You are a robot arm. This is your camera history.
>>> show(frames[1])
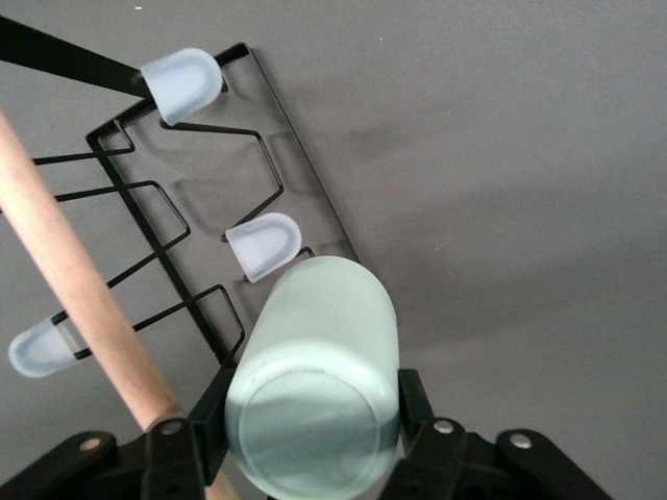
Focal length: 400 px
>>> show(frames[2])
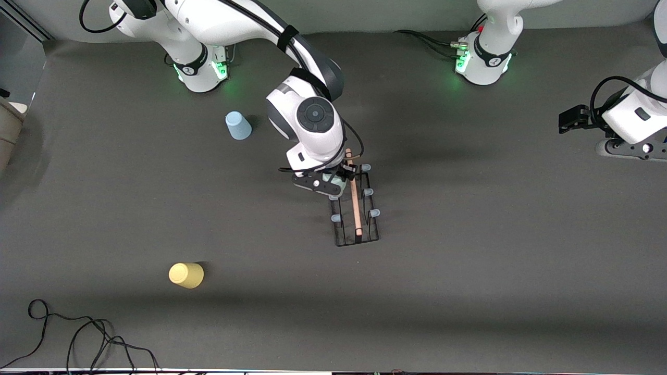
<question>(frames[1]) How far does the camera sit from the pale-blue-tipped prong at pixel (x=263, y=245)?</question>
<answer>14.3 centimeters</answer>
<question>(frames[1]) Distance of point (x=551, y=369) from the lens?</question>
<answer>31.8 centimeters</answer>
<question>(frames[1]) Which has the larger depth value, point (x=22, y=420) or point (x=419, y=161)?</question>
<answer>point (x=22, y=420)</answer>
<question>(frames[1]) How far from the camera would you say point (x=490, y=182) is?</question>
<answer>28.7 centimeters</answer>
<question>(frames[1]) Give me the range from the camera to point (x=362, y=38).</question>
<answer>26.8 centimeters</answer>
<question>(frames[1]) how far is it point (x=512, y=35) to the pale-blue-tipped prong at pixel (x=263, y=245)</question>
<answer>23.6 centimeters</answer>
